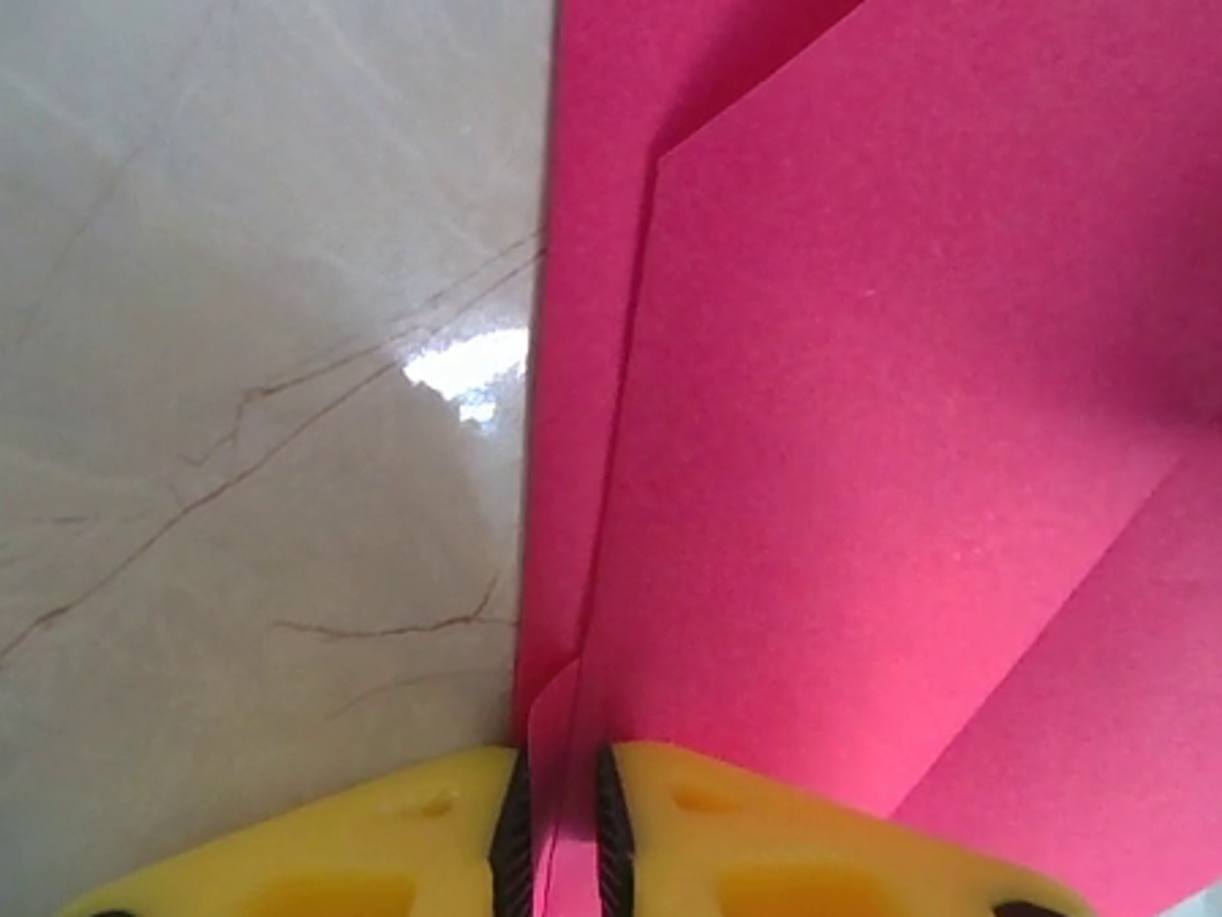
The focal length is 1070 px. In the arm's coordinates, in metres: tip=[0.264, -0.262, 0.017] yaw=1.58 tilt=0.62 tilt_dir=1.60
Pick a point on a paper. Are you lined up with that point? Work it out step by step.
Paper: at (1024, 357)
Where the gripper would land if it went straight down: (562, 794)
Gap right in the image ≈ 0.048 m
Gap up in the image ≈ 0.032 m
Image right, in the arm's axes = (cos(yaw), sin(yaw)) = (cos(1.58), sin(1.58)) = (-0.009, 1.000)
Image up, in the arm's axes = (-sin(yaw), cos(yaw)) = (-1.000, -0.009)
Move = gap right * image right + gap up * image up = 0.048 * (-0.009, 1.000) + 0.032 * (-1.000, -0.009) = (-0.032, 0.048) m
Target = tip + move = (0.264, -0.262) + (-0.032, 0.048) = (0.232, -0.214) m
Length of the move = sqrt((-0.032)^2 + 0.048^2) = 0.058 m
Lined up (within 0.02 m)? 0.058 >= 0.02, so no
